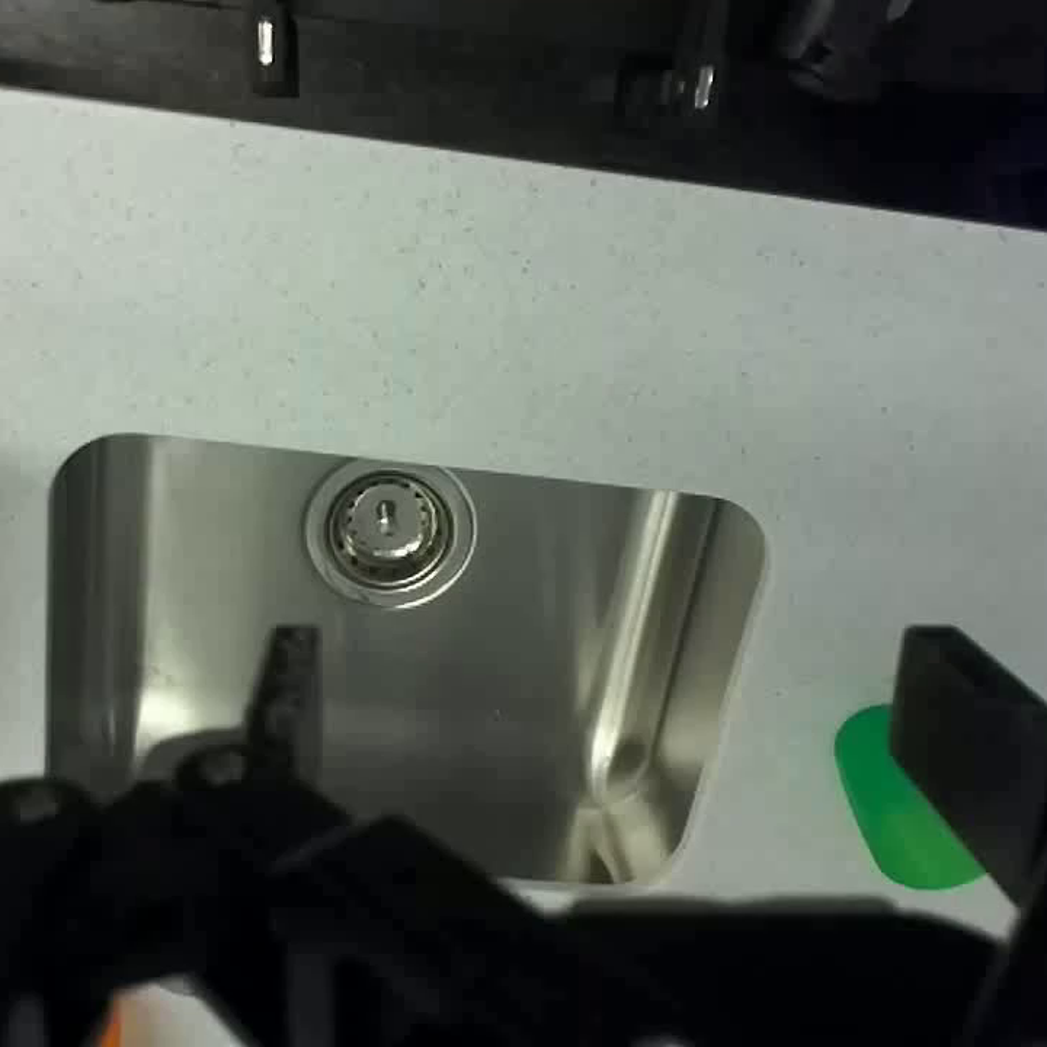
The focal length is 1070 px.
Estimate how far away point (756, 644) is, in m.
0.59
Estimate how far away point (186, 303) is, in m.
0.51
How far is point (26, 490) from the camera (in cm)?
54.2
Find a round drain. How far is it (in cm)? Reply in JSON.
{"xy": [388, 528], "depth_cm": 74.7}
